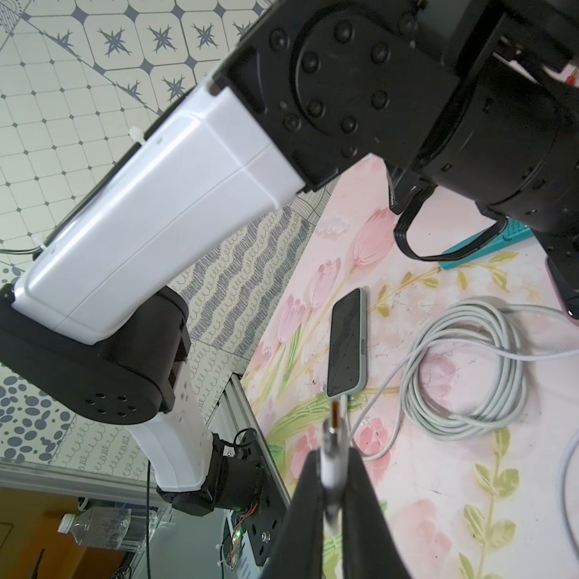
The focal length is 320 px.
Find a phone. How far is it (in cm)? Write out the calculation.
Pixel: (348, 316)
Endpoints: (346, 394), (347, 294)
Size in the image = sqrt((347 - 346)^2 + (394 - 294)^2) = 100 px
True size ≈ 14.5 cm
Distance = focal length * true size / size in the image = 320 * 14.5 / 100 = 46.4 cm
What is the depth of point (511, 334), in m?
0.29
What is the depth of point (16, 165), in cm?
55.1
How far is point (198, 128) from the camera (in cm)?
13.7
